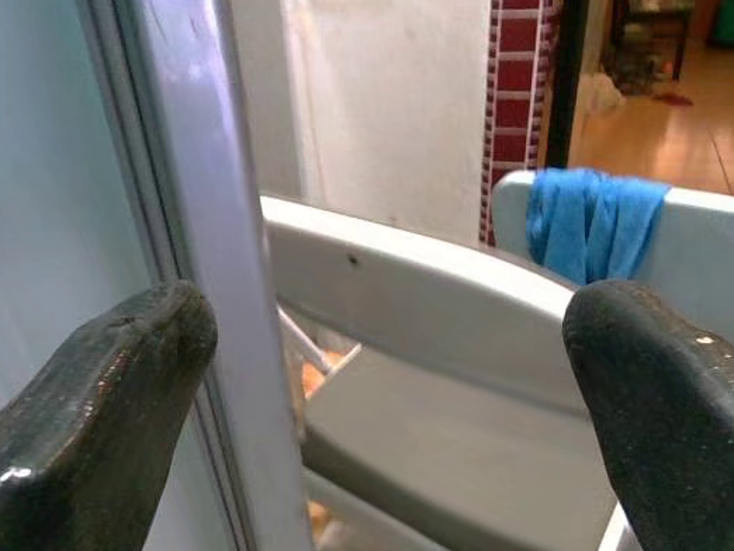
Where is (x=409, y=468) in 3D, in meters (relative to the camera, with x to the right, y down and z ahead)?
(0.047, 0.213, 0.623)

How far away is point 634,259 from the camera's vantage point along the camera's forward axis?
2.131ft

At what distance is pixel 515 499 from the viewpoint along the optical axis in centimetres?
58.1

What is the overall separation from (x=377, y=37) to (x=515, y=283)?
646 millimetres

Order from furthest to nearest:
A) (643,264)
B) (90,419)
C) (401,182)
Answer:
(401,182)
(643,264)
(90,419)

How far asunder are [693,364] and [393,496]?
22.71 inches

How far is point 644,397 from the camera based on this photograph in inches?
3.05

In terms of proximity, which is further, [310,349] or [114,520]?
[310,349]

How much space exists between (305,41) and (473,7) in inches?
10.32

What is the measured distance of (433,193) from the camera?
92.1 cm

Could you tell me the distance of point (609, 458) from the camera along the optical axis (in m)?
0.089

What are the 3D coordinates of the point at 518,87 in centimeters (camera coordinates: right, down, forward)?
(20.9, -26.0, 79.4)

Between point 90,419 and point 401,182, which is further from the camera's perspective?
point 401,182

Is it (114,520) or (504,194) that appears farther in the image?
(504,194)

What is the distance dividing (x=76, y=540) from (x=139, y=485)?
0.014 m

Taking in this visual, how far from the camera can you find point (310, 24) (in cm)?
87.1

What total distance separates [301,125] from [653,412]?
88.8 cm

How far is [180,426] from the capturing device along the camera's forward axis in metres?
0.090

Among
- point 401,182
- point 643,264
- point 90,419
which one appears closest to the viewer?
point 90,419

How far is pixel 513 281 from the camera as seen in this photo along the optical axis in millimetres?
312

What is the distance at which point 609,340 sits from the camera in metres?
0.088

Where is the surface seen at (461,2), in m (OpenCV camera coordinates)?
(0.130, -0.376, 0.784)

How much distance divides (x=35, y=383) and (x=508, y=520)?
1.894 feet
